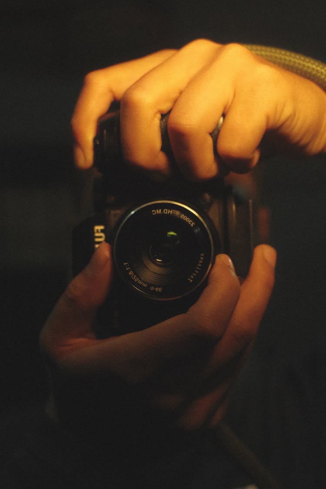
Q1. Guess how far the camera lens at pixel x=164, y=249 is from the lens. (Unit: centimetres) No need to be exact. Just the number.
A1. 27

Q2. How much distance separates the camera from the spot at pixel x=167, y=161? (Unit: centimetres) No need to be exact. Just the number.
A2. 26

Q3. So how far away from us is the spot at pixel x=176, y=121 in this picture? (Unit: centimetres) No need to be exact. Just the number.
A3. 24

